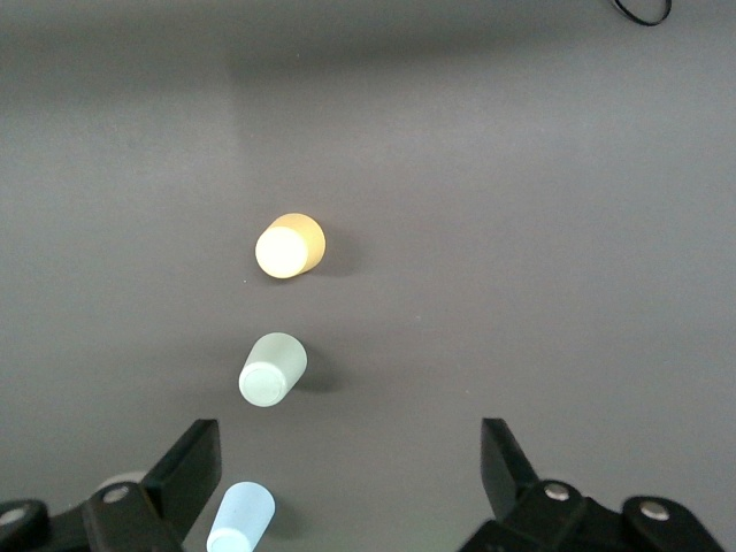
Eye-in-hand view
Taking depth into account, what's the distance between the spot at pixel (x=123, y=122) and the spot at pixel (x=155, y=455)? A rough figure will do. 46 cm
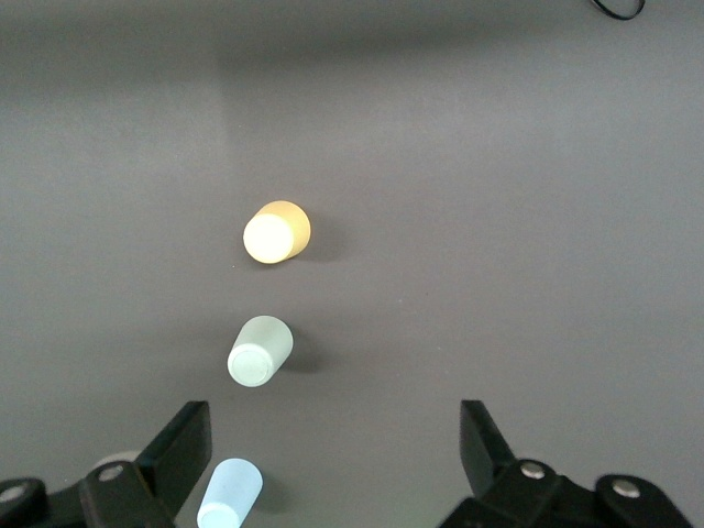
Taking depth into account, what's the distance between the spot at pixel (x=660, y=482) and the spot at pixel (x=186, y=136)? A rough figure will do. 83 cm
